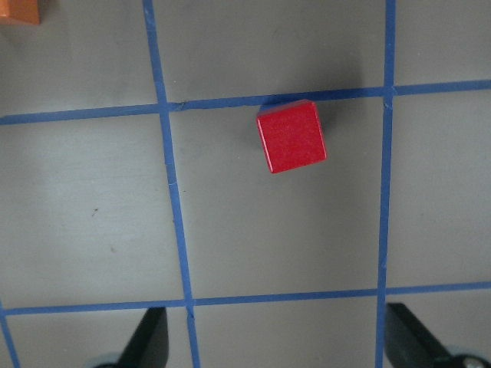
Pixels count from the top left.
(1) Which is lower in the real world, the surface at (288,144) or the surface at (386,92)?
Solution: The surface at (386,92) is lower.
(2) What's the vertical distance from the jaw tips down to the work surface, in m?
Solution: The drop is 0.249 meters.
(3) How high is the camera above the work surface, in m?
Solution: It's 0.386 meters up.
